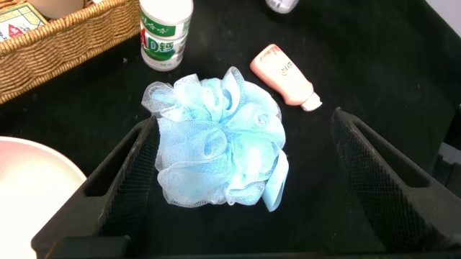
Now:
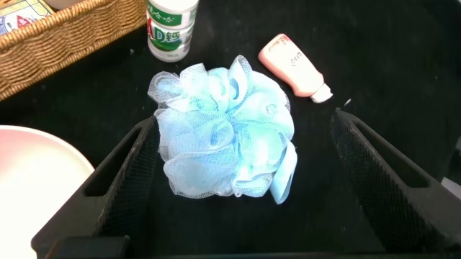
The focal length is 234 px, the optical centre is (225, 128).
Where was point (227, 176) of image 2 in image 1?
[220, 185]
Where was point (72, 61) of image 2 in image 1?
[64, 70]
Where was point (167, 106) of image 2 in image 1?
[161, 116]
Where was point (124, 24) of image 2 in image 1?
[118, 33]
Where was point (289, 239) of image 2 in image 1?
[282, 246]
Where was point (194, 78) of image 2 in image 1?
[188, 88]
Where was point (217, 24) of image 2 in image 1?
[210, 34]
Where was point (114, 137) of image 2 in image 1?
[106, 146]
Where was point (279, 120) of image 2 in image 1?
[271, 130]
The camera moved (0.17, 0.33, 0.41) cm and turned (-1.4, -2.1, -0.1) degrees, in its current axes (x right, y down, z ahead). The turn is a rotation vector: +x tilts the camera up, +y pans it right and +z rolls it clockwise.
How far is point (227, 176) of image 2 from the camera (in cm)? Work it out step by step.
Same point in image 1: (220, 185)
Lens distortion: small
Without the rotation = (220, 185) rotated by (1.4, 2.1, 0.1) degrees = (228, 179)
Shift in y = 179 - 176 = 3 px, too small to triangulate
Estimated depth: about 19.4 cm
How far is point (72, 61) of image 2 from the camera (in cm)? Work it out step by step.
Same point in image 1: (64, 70)
Lens distortion: small
Without the rotation = (64, 70) rotated by (1.4, 2.1, 0.1) degrees = (75, 65)
Shift in y = 65 - 61 = 4 px, too small to triangulate
Estimated depth: about 26.0 cm
